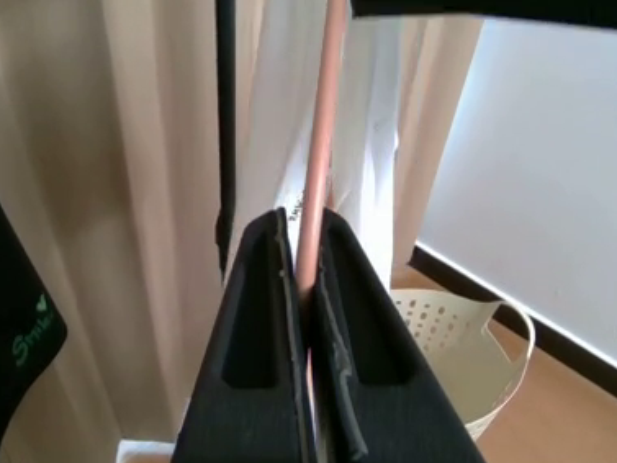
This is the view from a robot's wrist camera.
Query: Please tell me the depth of pixel (97, 447) as seen from the camera. [millimetres] Digits only.
Result: 1046
Query: Report the depth value at pixel (102, 82). [millimetres] Digits only.
Result: 658
Query: From where this photo was taken, how far away is pixel (90, 38) (millimetres)? Digits only.
Result: 621
Query: Range to pixel (549, 224) (millimetres)? Digits only.
Result: 1507
Query: Pixel (97, 447) from pixel (459, 126), distance (millimetres)? Digits only.
Result: 1230
Query: How much deeper does pixel (459, 126) sit in the image than pixel (203, 239) (millimetres)? Digits only.
Result: 551
Query: What distance is pixel (121, 41) from the camera at (millimetres)? Digits only.
Result: 636
